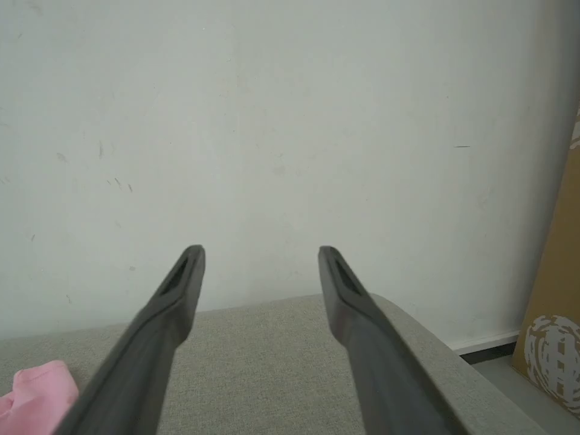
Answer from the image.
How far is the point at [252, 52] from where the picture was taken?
roughly 454 millimetres
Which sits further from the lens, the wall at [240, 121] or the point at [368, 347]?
the wall at [240, 121]
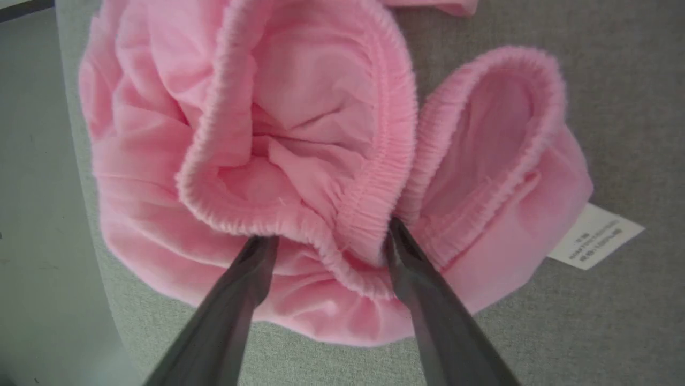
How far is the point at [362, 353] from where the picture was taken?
roughly 152 millimetres
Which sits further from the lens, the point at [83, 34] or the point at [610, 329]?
the point at [83, 34]
